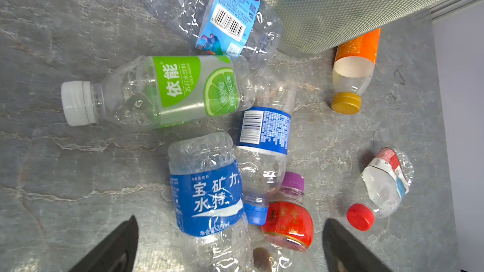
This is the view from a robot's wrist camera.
is it lined up with the blue cap @ column 256, row 213 within 4 centimetres or not
Write 1 for yes and 0 for no.
0
Is the gripper going to be short of the blue cap @ column 256, row 213 even after moving 4.5 centimetres in the direction it points? Write 1 for yes and 0 for no.
1
Tell me how much farther the gripper must advance to line up with the small red-labelled bottle @ column 288, row 227.
8.3 centimetres
Work out how far left or right the small red-labelled bottle @ column 288, row 227 is from the claw.
right by 6.9 centimetres
